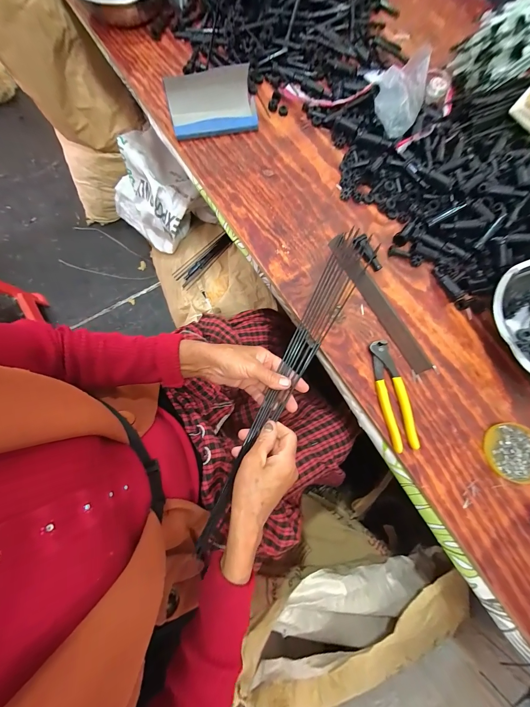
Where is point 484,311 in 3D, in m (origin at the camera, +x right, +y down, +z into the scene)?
(0.370, -0.070, 0.454)

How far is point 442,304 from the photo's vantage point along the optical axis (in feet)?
1.515

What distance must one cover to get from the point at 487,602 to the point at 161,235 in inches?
48.20

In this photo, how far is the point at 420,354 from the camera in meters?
0.427

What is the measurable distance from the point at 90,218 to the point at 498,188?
1654 mm

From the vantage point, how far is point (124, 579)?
19.1 cm

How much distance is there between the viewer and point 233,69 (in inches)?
19.50

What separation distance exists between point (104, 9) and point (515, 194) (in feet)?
2.967

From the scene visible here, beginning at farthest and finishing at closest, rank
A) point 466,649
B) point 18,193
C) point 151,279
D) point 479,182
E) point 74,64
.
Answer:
point 18,193, point 151,279, point 74,64, point 466,649, point 479,182

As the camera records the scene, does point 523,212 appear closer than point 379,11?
Yes

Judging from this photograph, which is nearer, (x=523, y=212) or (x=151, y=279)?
(x=523, y=212)

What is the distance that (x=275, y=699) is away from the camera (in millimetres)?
456

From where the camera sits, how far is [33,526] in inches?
6.53

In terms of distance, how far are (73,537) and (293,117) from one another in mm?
737

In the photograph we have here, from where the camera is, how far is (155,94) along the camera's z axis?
0.577 m

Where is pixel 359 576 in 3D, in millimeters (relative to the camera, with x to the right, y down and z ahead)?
(186, 437, 529)

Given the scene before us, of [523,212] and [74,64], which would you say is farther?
[74,64]

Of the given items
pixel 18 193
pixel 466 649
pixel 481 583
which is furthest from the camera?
pixel 18 193

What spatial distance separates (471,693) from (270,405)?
0.738 metres

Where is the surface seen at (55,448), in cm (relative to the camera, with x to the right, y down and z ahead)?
(-15.3, 6.9, 19.6)

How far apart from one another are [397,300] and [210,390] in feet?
1.208

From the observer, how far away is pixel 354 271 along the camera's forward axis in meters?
0.452

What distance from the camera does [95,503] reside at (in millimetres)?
212
